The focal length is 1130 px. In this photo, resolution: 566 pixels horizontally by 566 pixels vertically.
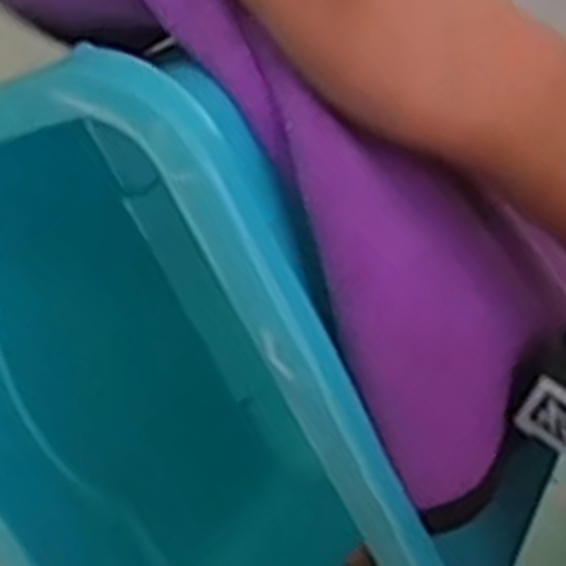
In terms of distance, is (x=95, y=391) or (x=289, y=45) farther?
(x=95, y=391)

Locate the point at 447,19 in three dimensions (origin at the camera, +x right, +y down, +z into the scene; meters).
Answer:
(0.040, -0.064, 0.273)

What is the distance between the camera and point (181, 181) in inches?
10.73

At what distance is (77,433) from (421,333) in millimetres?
170

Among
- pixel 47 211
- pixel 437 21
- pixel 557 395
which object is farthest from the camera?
pixel 47 211

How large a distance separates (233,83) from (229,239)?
49 millimetres

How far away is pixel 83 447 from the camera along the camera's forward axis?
0.424 metres

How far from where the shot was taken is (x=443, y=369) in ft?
1.001

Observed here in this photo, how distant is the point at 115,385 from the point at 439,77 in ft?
0.637

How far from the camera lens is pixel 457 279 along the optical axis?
0.313 metres

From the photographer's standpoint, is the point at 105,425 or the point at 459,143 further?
the point at 105,425

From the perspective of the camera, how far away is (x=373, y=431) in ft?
0.980

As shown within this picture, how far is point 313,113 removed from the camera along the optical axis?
29.8 centimetres

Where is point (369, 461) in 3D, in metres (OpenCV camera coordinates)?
(0.023, 0.047, 0.297)

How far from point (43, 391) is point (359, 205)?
173mm

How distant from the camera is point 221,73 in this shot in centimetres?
30.1

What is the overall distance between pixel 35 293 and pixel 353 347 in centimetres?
15.4

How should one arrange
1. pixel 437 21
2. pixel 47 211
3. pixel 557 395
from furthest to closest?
pixel 47 211, pixel 557 395, pixel 437 21

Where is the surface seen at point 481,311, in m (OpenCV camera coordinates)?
(0.056, 0.008, 0.318)

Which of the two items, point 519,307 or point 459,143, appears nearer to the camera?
point 459,143

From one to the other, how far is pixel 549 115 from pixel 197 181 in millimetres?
88

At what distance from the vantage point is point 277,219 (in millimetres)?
309

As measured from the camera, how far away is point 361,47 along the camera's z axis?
11.08 inches
